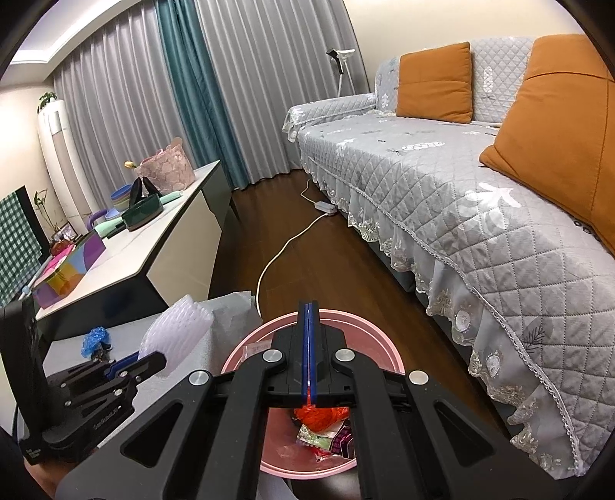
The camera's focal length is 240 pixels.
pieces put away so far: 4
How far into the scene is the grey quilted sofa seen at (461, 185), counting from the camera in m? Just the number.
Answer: 0.289
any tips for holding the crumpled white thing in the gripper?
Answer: grip it gently but firmly, since it looks light and soft and could slip or get squashed.
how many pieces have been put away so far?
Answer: 4 pieces have been put away so far.
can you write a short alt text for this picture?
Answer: a robot gripper holds a crumpled white item near a round pink tub in a living room with a quilted sofa.
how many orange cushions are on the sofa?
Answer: there are two orange cushions on the sofa.
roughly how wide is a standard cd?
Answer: about 12 cm across
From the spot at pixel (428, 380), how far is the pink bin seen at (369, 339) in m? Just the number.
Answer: 0.265
